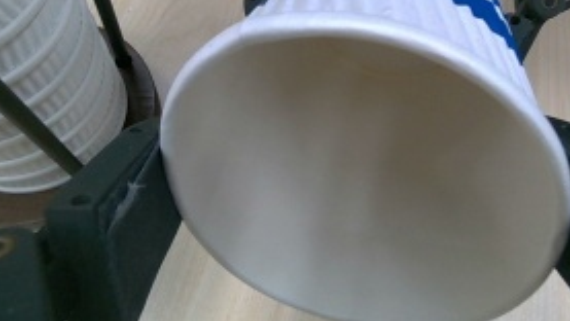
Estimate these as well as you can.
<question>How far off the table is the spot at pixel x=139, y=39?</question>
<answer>Approximately 0 millimeters</answer>
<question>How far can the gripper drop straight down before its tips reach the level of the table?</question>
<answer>Approximately 110 millimeters</answer>
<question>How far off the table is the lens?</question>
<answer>Approximately 211 millimeters</answer>
